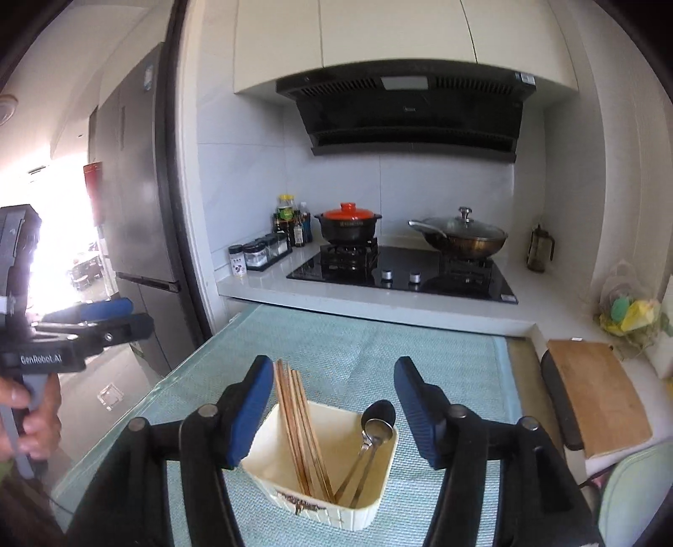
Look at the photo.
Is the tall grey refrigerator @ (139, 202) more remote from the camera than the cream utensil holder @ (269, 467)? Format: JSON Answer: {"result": true}
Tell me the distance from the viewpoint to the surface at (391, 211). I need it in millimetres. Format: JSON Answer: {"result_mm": 1122}
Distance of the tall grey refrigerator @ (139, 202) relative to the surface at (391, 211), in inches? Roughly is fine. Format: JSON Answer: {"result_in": 44}
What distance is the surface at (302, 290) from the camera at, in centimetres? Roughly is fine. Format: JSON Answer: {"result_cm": 78}
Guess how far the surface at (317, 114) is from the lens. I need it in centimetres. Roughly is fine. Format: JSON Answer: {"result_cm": 86}
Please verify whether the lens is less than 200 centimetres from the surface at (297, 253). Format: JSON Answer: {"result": true}
